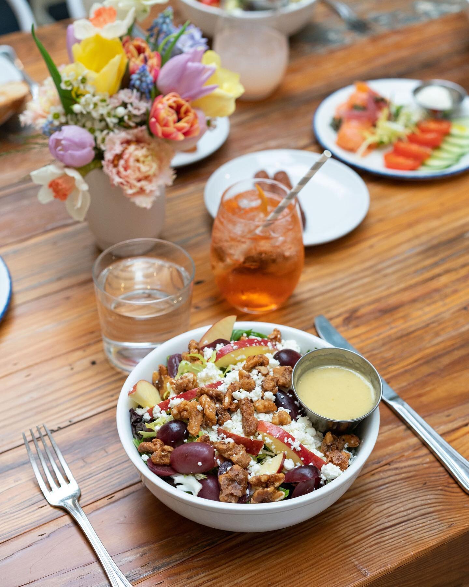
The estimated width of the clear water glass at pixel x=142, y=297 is 3.3 inches.
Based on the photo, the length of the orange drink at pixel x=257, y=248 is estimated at 4.7 inches.
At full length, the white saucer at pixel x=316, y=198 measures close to 6.4 inches.
